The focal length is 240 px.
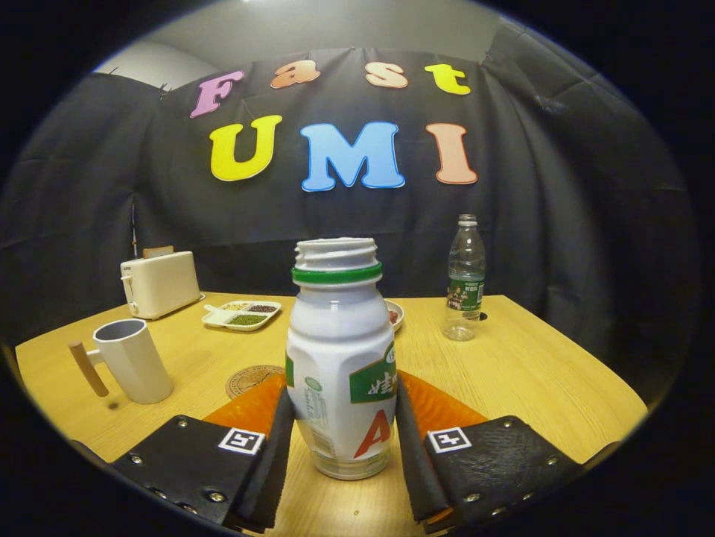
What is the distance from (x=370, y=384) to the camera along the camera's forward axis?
9.6 cm

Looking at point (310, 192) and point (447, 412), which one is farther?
point (310, 192)

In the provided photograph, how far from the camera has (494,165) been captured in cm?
71.7

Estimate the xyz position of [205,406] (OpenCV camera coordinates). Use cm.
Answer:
(-16.7, 17.4, 18.9)

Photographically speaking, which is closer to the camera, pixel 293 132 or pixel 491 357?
pixel 491 357

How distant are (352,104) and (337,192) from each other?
1.424ft

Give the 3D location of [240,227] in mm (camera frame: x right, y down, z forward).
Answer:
(-460, -192, 875)

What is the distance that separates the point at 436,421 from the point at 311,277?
0.297ft

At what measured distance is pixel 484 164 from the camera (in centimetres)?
72.3

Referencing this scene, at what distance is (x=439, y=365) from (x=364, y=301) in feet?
0.856

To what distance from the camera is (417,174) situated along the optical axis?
763mm

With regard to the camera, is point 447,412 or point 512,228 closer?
point 447,412

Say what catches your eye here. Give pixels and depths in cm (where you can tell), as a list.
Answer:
- clear water bottle (464, 280)
- wooden bench (521, 373): 23.9 cm
- cream toaster (159, 283): 53.3 cm
- white cup (132, 361)
- white bottle (341, 365): 9.2 cm
- round coaster (249, 379): 26.0 cm

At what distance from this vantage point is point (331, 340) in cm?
9.5

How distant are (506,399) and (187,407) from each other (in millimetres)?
360

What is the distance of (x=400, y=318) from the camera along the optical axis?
438 mm

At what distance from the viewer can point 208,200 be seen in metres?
0.877

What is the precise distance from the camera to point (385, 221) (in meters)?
0.803
